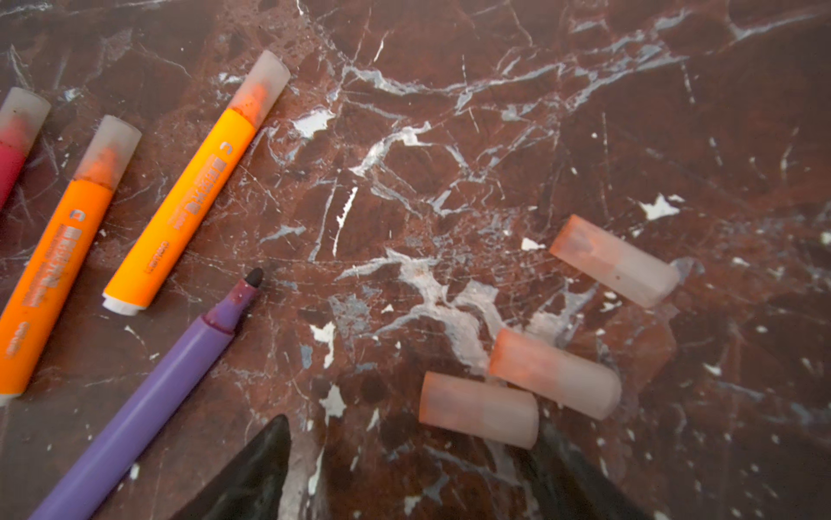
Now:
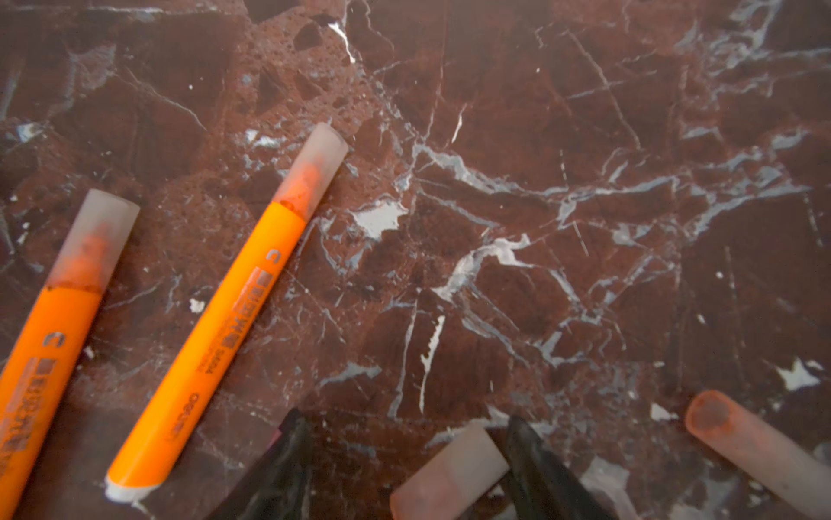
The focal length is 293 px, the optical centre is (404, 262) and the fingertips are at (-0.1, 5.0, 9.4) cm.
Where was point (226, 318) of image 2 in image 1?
[188, 190]
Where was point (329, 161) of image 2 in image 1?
[273, 82]
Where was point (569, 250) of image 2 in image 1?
[463, 130]
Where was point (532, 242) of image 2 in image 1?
[432, 127]
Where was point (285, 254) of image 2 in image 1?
[237, 150]
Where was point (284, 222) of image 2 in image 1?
[234, 122]
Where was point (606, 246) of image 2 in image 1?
[495, 123]
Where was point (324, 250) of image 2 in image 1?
[269, 149]
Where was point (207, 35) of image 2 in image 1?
[195, 11]
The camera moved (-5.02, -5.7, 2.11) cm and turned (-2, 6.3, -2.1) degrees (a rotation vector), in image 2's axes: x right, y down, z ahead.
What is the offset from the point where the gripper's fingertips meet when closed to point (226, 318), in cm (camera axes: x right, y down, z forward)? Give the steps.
In image 1: (188, 190)
Lens distortion: small
Corrected for the turn = (188, 190) rotated by (2, -6.3, 2.1) degrees = (134, 162)
Shift in y = 162 - 318 = -156 px
Pixels from centre = 162 - 262 = -100 px
Depth = (focal length * move down - pixels from centre * move ahead) / shift = (293 * (-5.7) - (-100) * 2.11) / (-156) = (-1670.1 - (-211)) / (-156) = -1459.1 / (-156) = 9.4 cm
Right of the camera = (x - centre x) * depth / focal length = (226 - 404) * 9.4 / 293 = -5.7 cm
Down from the camera = (y - centre y) * depth / focal length = (318 - 262) * 9.4 / 293 = 1.8 cm
Offset = (right, down, depth) - fingertips = (-5.7, 1.8, 9.4) - (-0.1, 5.0, 9.4) = (-5.6, -3.2, 0.0) cm
Between the fingers? no
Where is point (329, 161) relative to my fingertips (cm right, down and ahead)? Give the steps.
In image 1: (273, 82)
Lens distortion: small
Corrected for the turn = (273, 82) rotated by (2, -6.3, 2.1) degrees = (236, 51)
Shift in y = 51 - 161 = -110 px
Pixels from centre = 51 - 262 = -211 px
Depth = (focal length * move down - pixels from centre * move ahead) / shift = (293 * (-5.7) - (-211) * 2.11) / (-110) = (-1670.1 - (-445.21)) / (-110) = -1224.89 / (-110) = 11.1 cm
Right of the camera ~ -2.8 cm
Down from the camera ~ -3.6 cm
Offset = (right, down, depth) - fingertips = (-2.8, -3.6, 11.1) - (-0.1, 5.0, 9.4) = (-2.7, -8.6, 1.7) cm
Between the fingers? no
